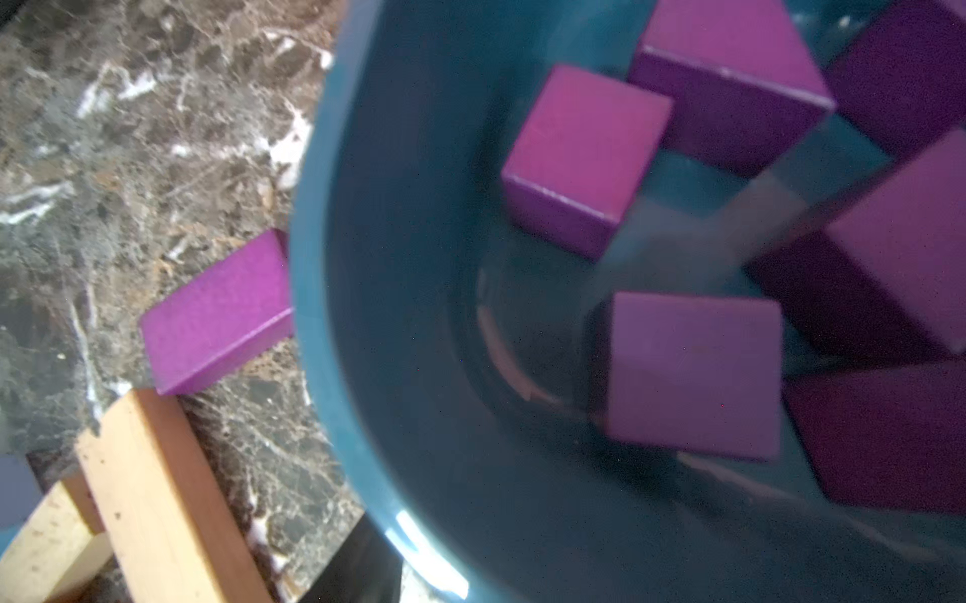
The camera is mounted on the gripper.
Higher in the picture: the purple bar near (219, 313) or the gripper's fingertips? the purple bar near (219, 313)
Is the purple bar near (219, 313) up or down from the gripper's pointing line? up
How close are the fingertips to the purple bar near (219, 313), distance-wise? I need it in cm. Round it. 10
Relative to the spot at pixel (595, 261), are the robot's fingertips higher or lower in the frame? lower
